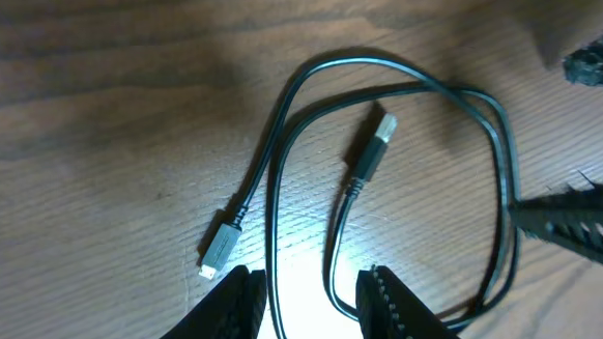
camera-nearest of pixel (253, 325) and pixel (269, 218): pixel (253, 325)
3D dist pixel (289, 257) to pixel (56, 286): 10 cm
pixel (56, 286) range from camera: 14 cm
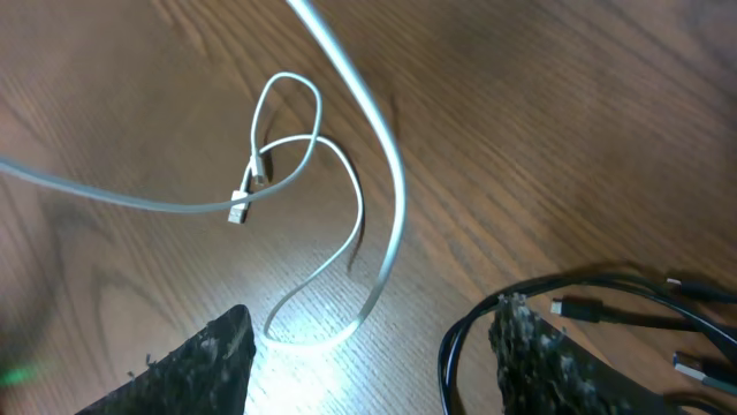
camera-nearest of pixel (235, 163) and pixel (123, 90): pixel (235, 163)
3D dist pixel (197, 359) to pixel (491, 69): 27 cm
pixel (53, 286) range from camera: 35 cm
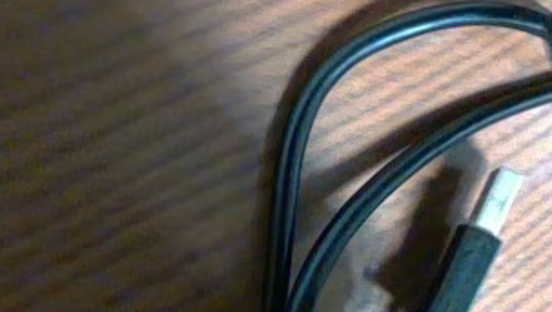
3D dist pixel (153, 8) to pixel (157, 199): 3 cm
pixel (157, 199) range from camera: 9 cm
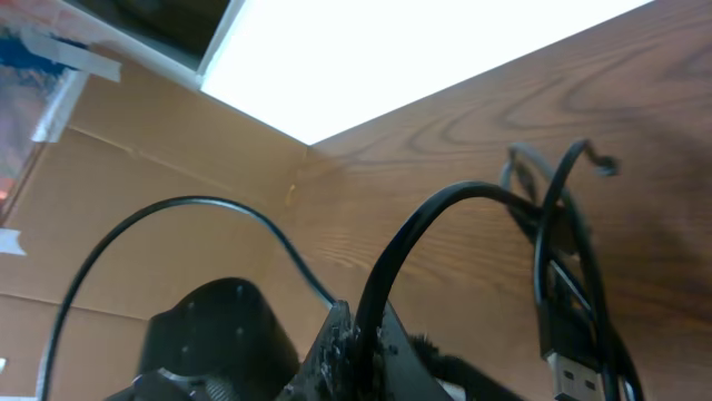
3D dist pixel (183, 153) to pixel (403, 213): 67 cm
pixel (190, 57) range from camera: 96 cm
